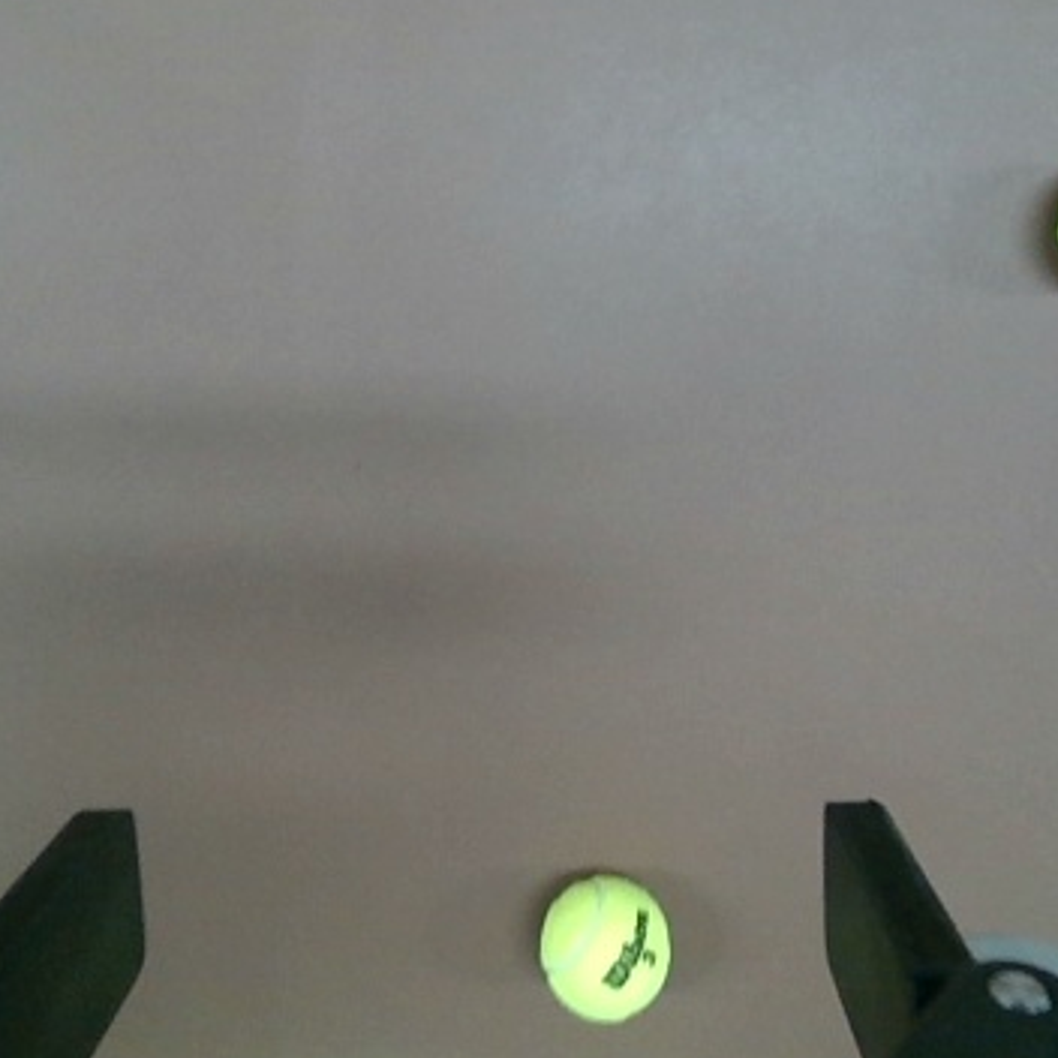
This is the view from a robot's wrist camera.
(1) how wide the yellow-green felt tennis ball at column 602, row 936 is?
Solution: roughly 6.5 cm
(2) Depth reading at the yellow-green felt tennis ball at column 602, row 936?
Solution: roughly 58.6 cm
